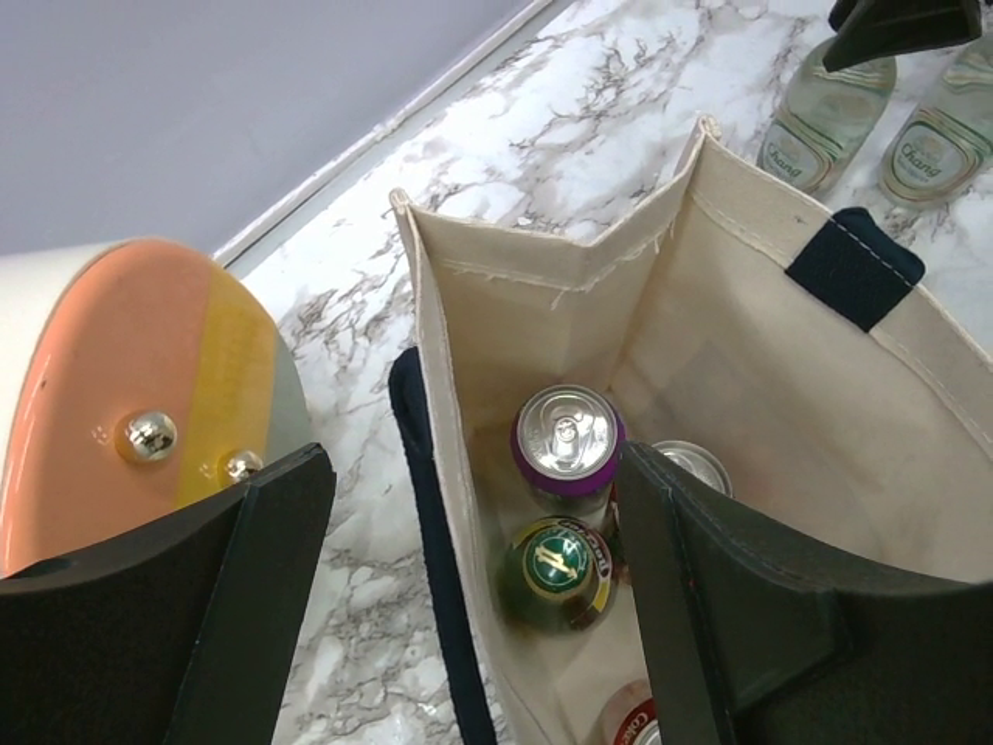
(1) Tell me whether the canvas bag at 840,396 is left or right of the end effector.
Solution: right
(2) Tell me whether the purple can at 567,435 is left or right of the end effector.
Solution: right
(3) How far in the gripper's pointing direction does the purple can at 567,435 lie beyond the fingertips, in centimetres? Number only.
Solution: 10.8
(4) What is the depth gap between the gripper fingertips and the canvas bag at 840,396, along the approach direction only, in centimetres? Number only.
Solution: 7.5
